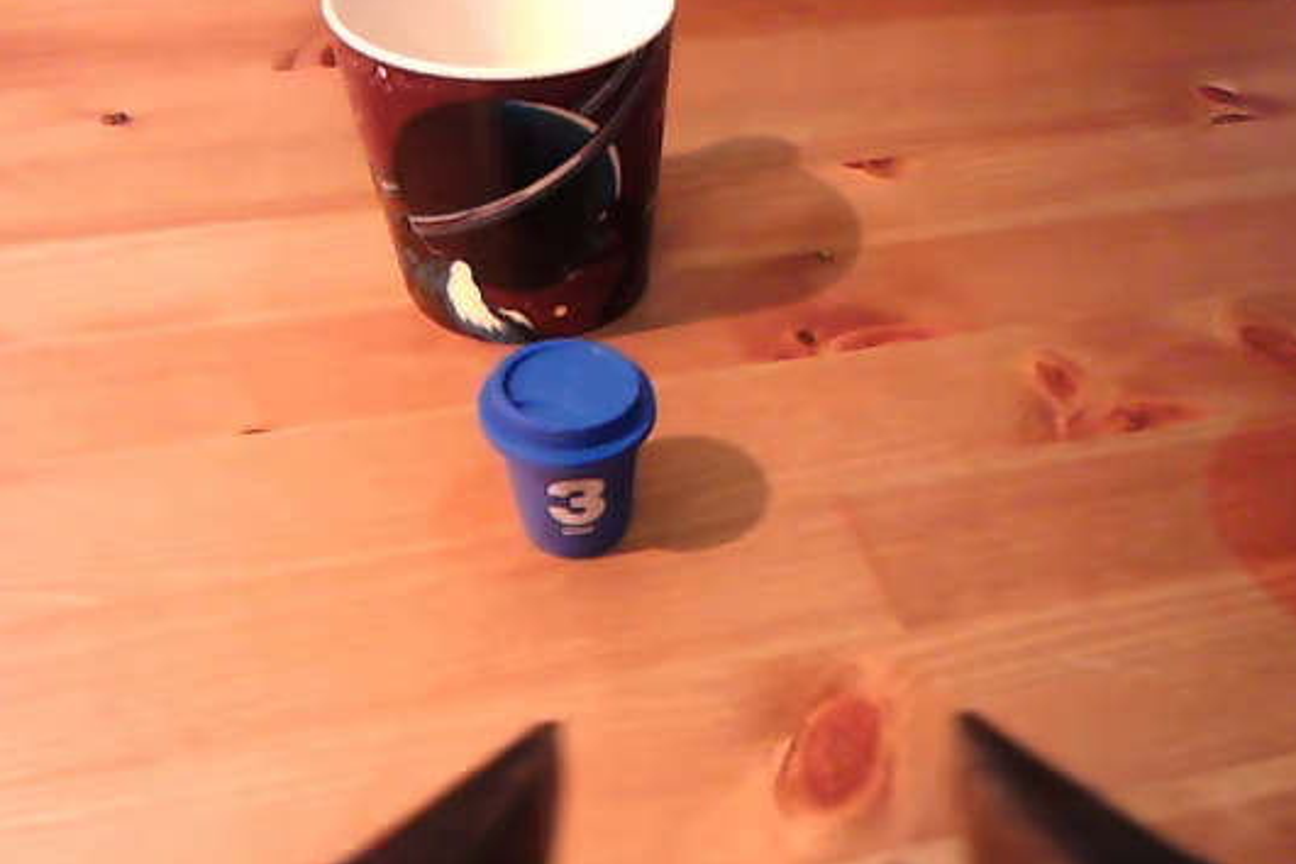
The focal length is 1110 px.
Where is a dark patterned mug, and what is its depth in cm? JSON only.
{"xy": [501, 47], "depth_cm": 30.8}
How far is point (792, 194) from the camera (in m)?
0.357
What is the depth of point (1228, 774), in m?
0.221
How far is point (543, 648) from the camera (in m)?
0.234
